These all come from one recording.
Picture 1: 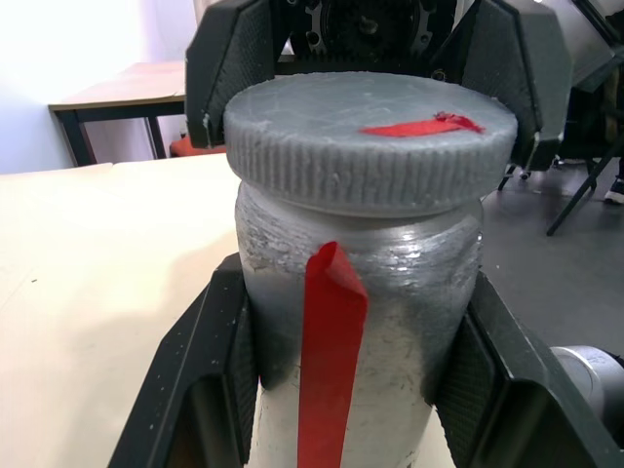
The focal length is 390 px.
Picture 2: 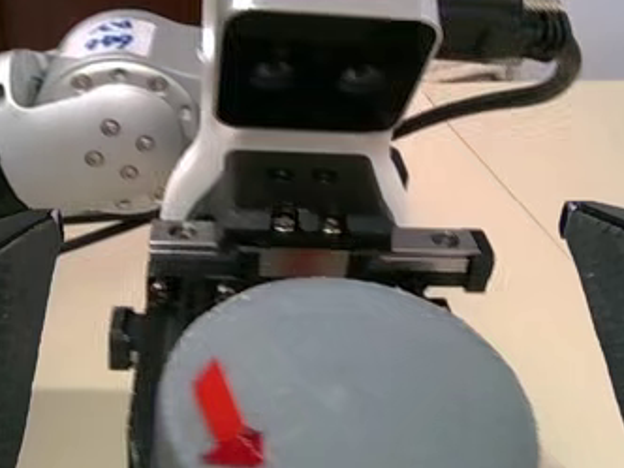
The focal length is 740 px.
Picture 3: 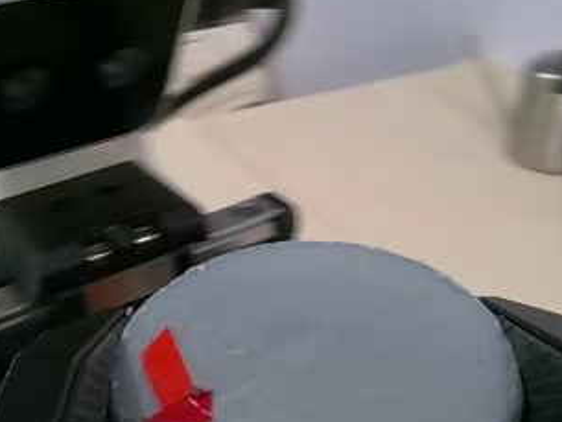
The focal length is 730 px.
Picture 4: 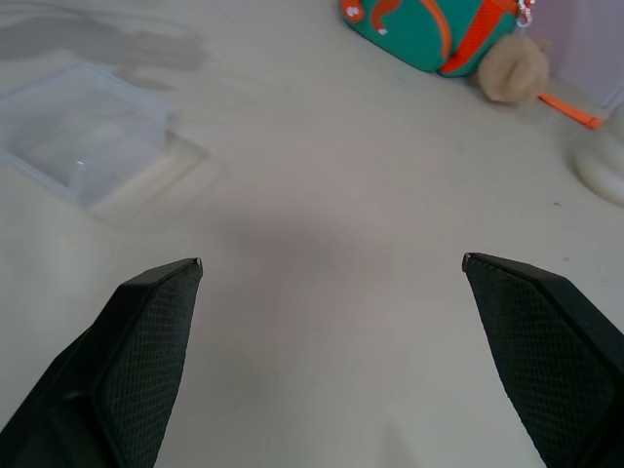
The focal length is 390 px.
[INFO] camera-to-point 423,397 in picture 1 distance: 3 inches.
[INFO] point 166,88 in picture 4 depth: 15 inches.
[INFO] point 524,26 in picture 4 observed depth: 19 inches.
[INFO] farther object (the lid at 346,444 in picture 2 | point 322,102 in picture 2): Point 322,102 in picture 2.
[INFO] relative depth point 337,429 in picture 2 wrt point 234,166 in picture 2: -3 inches.
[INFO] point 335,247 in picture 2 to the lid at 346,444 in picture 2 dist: 3 inches.
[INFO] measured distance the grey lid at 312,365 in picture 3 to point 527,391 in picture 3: 1 inch.
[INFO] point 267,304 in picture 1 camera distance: 3 inches.
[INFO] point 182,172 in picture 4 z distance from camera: 13 inches.
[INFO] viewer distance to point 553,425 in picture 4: 3 inches.
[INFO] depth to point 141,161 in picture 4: 13 inches.
